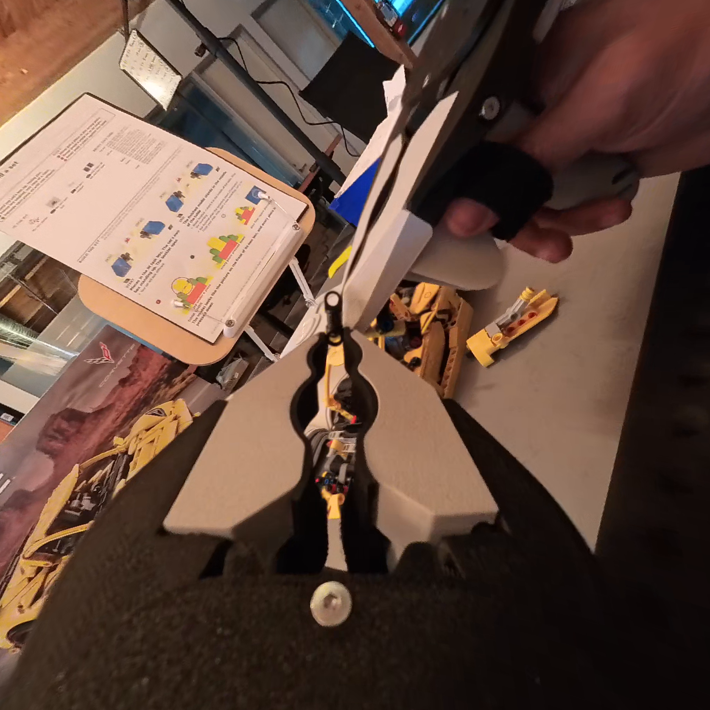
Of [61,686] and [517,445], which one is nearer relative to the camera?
[61,686]

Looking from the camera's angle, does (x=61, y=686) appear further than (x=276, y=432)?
No

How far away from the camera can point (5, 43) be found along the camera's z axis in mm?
2920

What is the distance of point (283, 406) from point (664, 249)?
0.693 ft

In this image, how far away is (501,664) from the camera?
4.4cm

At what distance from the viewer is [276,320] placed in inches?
86.27

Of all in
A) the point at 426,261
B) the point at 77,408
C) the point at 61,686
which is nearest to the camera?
the point at 61,686

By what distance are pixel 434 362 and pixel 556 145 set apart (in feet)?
0.515

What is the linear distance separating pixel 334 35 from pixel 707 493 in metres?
6.725

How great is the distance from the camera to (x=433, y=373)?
0.257 m

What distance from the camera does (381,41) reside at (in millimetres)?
3678

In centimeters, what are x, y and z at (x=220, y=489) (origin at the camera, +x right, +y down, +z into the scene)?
(-2.8, 2.8, 6.8)

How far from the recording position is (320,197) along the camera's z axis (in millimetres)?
2364

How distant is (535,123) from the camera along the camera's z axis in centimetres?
12.6

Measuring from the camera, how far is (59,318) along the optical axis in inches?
147.46

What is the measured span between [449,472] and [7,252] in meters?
4.329

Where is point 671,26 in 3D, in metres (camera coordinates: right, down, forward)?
(0.095, -0.099, 0.111)

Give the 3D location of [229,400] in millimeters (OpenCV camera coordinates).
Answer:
(-35, 13, 93)

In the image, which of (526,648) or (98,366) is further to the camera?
(98,366)

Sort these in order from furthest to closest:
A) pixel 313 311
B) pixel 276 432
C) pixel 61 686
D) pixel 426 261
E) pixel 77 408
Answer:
pixel 313 311
pixel 77 408
pixel 426 261
pixel 276 432
pixel 61 686

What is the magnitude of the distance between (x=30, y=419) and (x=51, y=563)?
0.165 meters

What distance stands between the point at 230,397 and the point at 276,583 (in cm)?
5.6

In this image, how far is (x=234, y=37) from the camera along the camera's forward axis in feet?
13.470
